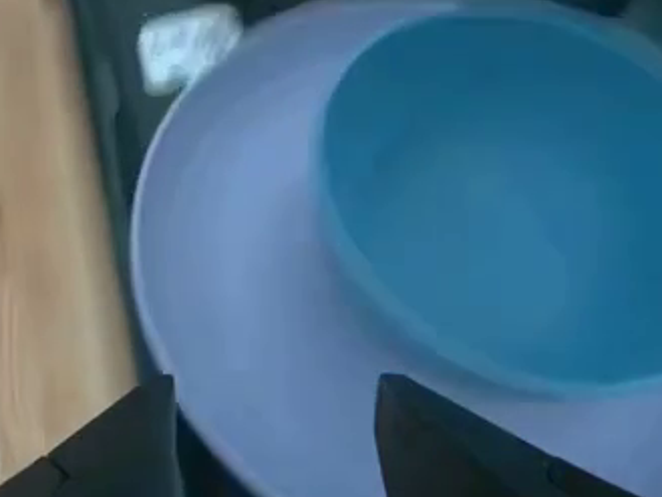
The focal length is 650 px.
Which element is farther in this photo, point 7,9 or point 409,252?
point 7,9

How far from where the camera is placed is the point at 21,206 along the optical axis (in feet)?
0.90

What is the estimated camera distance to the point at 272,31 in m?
0.30

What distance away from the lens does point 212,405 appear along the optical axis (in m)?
0.23

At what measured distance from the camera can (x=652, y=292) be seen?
0.26m

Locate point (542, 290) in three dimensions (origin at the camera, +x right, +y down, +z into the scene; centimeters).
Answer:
(8.3, 1.8, 28.1)

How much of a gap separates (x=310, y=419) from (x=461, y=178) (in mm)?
124

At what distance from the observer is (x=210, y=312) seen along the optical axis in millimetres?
256

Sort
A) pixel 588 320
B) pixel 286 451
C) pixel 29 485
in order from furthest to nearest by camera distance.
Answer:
pixel 588 320, pixel 286 451, pixel 29 485

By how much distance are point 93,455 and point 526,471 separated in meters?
0.05

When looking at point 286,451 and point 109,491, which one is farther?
point 286,451

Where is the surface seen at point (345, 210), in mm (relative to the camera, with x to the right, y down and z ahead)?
(4, -15, 267)

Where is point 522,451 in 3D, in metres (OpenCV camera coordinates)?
(0.022, 0.024, 0.080)

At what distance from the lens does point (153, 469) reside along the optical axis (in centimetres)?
7.9

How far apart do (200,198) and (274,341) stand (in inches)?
2.67

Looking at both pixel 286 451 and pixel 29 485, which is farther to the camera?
pixel 286 451

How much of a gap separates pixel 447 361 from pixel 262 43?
0.570 ft

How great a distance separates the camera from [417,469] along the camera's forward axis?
0.09 metres

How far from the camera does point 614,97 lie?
274 mm

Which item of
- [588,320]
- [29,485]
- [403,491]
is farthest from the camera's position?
[588,320]

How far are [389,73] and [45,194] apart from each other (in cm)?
15.6

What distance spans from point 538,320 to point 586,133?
7.7 centimetres

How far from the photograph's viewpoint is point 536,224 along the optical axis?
0.29 meters
